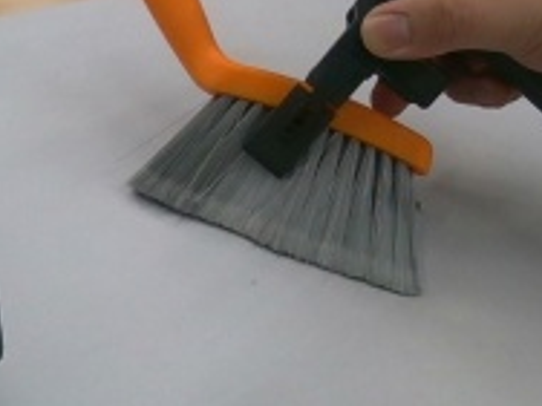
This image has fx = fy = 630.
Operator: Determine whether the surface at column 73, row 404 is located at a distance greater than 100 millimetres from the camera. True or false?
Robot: true
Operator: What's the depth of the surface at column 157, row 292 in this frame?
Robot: approx. 253 millimetres
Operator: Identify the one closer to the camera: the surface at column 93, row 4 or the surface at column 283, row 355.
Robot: the surface at column 283, row 355
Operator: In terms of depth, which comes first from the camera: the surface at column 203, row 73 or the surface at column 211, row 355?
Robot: the surface at column 211, row 355
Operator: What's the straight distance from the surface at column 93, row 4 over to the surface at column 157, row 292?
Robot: approx. 316 millimetres
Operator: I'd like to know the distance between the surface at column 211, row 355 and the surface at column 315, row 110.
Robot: approx. 116 millimetres
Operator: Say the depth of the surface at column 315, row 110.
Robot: approx. 279 millimetres
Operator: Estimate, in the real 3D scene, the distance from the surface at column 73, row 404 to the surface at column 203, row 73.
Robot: approx. 161 millimetres
